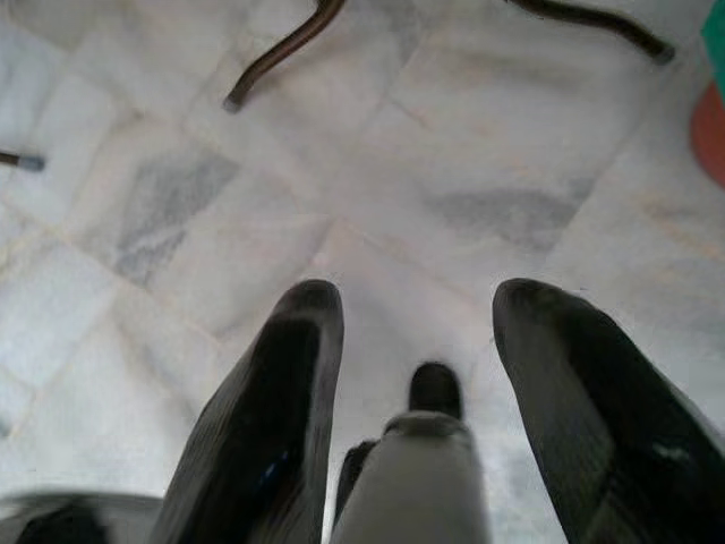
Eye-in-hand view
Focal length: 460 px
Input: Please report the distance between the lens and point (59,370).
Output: In this image, the depth of point (59,370) is roughly 0.728 metres.
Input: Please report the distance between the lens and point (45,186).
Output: In this image, the depth of point (45,186) is roughly 0.803 metres.
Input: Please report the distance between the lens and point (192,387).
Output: In this image, the depth of point (192,387) is roughly 0.675 metres.
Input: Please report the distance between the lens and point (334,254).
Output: In this image, the depth of point (334,254) is roughly 0.657 metres.
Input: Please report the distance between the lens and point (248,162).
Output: In this image, the depth of point (248,162) is roughly 0.707 metres.
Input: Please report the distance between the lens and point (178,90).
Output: In this image, the depth of point (178,90) is roughly 0.776 metres.
